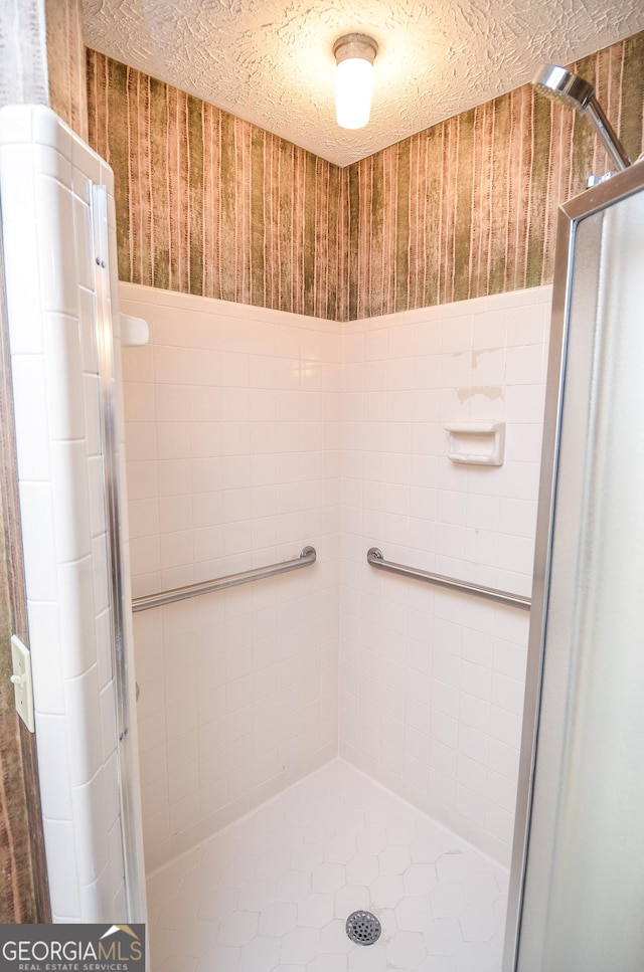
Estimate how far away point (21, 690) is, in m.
0.693
